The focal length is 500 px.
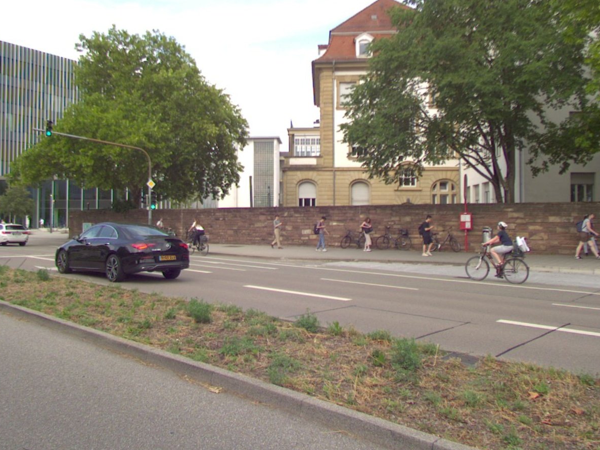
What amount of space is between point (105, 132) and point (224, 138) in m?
8.76

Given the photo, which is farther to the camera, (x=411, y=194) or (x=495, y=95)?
(x=411, y=194)

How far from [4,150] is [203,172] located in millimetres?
47918

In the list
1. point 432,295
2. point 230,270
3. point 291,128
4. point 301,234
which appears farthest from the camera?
point 291,128

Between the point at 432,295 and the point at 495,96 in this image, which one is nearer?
the point at 432,295

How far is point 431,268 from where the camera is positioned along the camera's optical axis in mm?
19399

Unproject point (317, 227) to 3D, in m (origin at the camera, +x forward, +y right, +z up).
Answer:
(25.10, 0.82, -0.11)

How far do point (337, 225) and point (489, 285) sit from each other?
45.5 ft

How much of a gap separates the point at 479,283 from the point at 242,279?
6729 mm

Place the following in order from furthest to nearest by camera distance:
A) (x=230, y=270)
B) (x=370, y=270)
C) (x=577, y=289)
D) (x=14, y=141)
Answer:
(x=14, y=141), (x=370, y=270), (x=230, y=270), (x=577, y=289)

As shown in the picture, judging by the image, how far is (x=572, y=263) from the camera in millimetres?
18806

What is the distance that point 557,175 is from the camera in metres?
30.1

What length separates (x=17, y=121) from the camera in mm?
74615

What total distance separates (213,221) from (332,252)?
33.2 ft

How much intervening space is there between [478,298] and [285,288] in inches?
166

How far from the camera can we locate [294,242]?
1139 inches

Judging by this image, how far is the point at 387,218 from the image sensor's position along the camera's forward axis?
26191 mm

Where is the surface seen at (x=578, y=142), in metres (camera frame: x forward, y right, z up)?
(20.00, 10.65, 3.08)

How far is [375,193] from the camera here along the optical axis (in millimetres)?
44186

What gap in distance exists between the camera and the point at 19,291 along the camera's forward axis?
928cm

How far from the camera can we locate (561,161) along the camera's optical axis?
3011cm

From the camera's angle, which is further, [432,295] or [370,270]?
[370,270]

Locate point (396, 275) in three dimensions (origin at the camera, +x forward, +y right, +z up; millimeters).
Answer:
(16845, 3144, -1588)
